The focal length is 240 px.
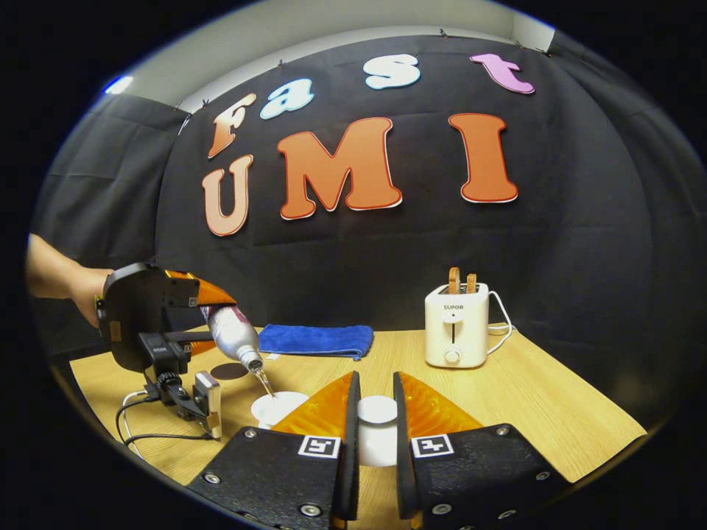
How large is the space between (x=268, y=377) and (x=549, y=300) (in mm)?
724

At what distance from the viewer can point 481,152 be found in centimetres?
45.8

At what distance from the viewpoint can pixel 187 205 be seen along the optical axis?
2.699 ft

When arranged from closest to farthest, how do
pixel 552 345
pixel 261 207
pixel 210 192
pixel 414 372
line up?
pixel 414 372 < pixel 552 345 < pixel 261 207 < pixel 210 192

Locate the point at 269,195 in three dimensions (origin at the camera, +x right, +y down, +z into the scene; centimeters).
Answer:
(-26.6, -24.8, 67.7)

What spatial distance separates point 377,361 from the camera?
0.468 metres

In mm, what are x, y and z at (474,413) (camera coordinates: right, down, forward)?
(160, 230, 225)

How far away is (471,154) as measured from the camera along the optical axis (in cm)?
46.8

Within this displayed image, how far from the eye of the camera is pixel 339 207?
617mm

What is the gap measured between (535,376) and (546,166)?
1.836 feet

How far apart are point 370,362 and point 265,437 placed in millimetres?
446

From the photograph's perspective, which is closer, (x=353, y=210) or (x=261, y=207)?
(x=353, y=210)

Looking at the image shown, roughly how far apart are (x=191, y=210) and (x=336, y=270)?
2.443ft

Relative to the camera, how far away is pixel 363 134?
0.557 meters

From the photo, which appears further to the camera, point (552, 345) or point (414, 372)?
point (552, 345)

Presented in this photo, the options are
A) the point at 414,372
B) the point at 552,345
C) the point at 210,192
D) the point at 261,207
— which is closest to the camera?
the point at 414,372

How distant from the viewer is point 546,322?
463 mm

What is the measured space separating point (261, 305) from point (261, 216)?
0.332 metres

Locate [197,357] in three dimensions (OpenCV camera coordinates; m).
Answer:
(-0.439, 0.281, 0.494)

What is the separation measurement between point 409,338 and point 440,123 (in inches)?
26.08

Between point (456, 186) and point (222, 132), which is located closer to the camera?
point (456, 186)

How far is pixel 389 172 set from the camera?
55.5 cm

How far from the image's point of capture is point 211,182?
75.9cm
